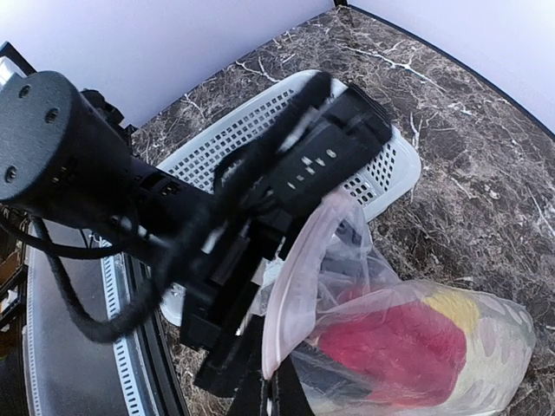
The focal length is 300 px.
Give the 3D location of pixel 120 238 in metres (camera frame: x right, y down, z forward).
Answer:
(-0.082, 0.017, 0.150)

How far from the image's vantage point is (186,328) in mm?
134

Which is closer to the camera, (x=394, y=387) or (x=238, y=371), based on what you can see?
(x=238, y=371)

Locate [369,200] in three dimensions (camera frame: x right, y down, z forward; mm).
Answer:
(140, -11, 398)

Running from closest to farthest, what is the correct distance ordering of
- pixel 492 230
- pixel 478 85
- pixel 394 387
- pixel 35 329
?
pixel 394 387
pixel 492 230
pixel 478 85
pixel 35 329

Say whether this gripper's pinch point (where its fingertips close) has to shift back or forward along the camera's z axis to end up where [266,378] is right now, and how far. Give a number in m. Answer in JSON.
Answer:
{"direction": "back", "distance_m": 0.019}

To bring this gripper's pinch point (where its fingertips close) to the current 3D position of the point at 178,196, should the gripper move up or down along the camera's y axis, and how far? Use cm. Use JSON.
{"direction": "up", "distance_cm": 5.9}

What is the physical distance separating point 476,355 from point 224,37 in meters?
0.83

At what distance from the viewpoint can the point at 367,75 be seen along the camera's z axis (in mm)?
519

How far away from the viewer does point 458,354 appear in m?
0.22

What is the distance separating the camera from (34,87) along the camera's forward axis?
88 millimetres

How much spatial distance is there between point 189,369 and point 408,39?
2.469 ft

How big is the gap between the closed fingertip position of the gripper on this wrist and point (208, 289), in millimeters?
43

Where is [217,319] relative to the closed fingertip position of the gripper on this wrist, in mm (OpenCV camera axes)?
(-24, -1, 34)

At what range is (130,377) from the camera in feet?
1.34

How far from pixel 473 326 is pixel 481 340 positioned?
18 millimetres

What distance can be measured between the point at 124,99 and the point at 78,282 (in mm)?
490

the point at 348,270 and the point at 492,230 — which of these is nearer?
the point at 348,270

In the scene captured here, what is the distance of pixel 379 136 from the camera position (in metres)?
0.09

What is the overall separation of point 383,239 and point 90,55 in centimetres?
76.2

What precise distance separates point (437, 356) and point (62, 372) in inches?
27.01

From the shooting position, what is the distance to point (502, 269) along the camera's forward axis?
11.35 inches

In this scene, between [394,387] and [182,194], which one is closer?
[182,194]

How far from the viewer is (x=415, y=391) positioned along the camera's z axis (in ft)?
0.68

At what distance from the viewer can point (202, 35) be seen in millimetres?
665

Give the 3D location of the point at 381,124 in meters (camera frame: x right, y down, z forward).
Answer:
(0.036, -0.027, 0.089)

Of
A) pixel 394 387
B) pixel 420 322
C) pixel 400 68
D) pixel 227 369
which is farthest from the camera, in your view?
pixel 400 68
